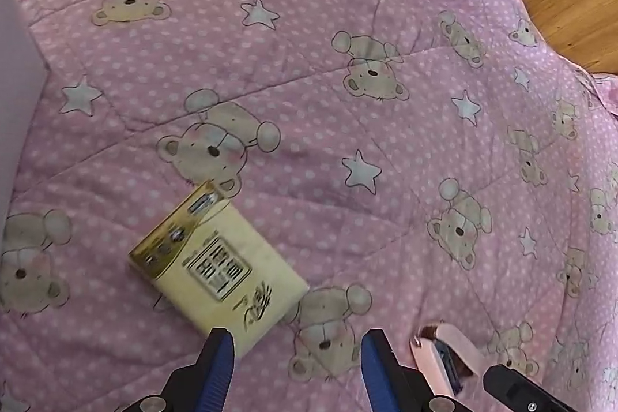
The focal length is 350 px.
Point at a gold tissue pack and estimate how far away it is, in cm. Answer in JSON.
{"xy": [204, 257], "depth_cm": 15.9}
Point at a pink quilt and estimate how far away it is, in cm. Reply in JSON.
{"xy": [256, 25], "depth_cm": 20.3}
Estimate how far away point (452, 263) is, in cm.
23.6
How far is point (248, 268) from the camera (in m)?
0.166
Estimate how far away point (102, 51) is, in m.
0.173
